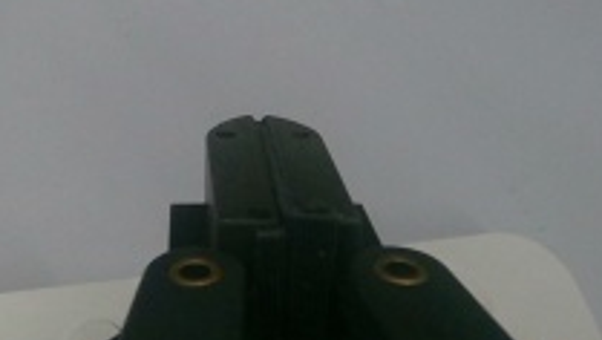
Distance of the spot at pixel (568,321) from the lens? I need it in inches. 6.2 in or so.
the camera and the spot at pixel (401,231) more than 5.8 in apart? Yes
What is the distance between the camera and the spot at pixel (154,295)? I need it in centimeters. Maybe 6.8 cm.
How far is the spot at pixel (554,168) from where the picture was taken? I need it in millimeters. The camera is 217 mm from the spot at pixel (554,168).
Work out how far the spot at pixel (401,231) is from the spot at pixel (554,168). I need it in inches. It comes to 2.3 in.
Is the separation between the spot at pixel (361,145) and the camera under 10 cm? No
